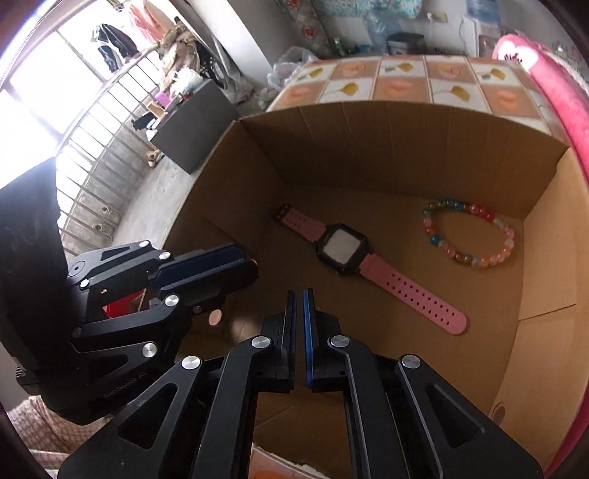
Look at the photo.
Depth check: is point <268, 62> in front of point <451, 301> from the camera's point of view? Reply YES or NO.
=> NO
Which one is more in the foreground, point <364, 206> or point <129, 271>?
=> point <129, 271>
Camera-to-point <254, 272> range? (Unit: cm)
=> 11.6
